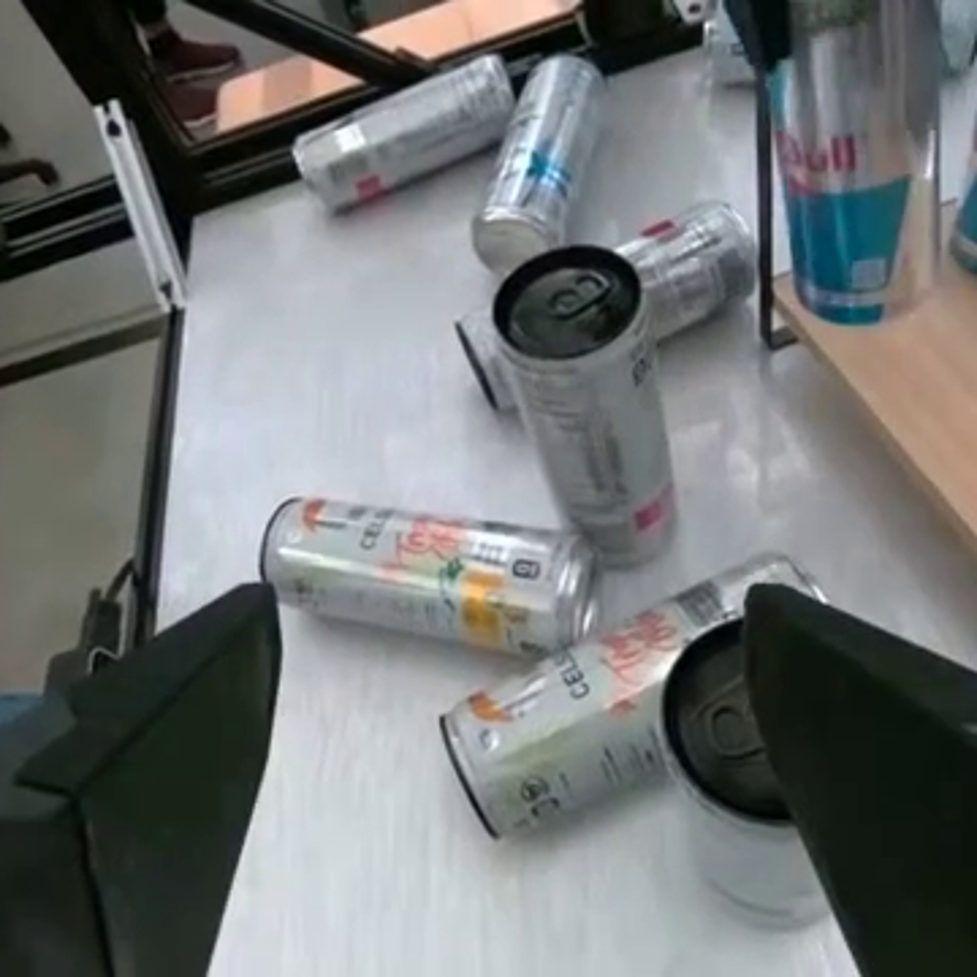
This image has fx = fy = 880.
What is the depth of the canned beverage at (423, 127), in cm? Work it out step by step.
Physical size ≈ 15.3 cm
Edges: (306, 179), (512, 89)
Size in the image = √((512 - 306)² + (179 - 89)²) = 225 px
Depth = focal length × physical size / size in the image = 880 × 15.3 / 225 = 59.8 cm
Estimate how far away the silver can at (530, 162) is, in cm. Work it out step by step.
Physical size ≈ 5.3 cm
Edges: (500, 151), (581, 181)
Size in the image = √((581 - 500)² + (181 - 151)²) = 86 px
Depth = focal length × physical size / size in the image = 880 × 5.3 / 86 = 54.2 cm
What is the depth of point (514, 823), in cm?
33.7
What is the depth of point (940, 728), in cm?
7.3
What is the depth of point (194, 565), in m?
0.510
